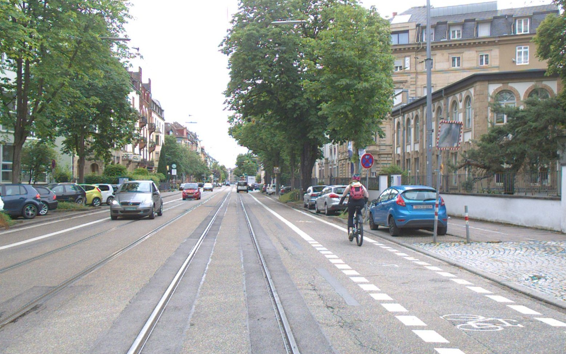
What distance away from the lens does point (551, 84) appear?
35923 millimetres

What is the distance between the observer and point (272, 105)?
46.1m

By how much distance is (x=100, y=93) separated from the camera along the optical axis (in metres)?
39.4

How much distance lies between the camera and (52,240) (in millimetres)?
15636

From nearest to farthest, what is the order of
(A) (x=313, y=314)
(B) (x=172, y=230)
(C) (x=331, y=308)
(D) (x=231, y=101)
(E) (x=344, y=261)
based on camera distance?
(A) (x=313, y=314) < (C) (x=331, y=308) < (E) (x=344, y=261) < (B) (x=172, y=230) < (D) (x=231, y=101)

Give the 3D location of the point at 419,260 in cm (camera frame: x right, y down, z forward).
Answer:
(280, 164, 1203)

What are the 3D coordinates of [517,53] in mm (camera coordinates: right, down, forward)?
(24766, -12406, 62143)

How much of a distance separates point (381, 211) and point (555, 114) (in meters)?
15.0

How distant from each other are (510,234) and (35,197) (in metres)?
19.0

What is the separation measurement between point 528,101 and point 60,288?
2836cm

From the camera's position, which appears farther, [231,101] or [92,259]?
[231,101]

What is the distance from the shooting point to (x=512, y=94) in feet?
122

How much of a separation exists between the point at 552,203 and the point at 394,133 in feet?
131

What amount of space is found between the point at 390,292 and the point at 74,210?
26.3 m

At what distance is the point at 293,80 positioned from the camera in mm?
41387

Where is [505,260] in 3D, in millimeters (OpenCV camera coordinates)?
(4723, 1682, 12475)

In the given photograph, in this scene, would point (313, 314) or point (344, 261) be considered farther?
point (344, 261)

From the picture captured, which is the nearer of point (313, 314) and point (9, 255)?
point (313, 314)

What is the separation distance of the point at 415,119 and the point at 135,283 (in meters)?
44.7

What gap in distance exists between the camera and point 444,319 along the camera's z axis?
683cm

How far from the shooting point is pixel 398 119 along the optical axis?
55810 mm

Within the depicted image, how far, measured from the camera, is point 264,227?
20.1m

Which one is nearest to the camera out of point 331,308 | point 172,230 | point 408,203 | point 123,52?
point 331,308
